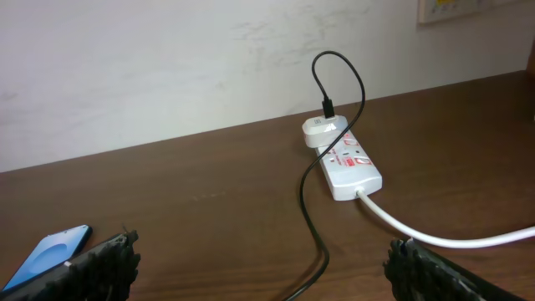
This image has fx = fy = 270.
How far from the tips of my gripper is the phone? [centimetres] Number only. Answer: 41.1
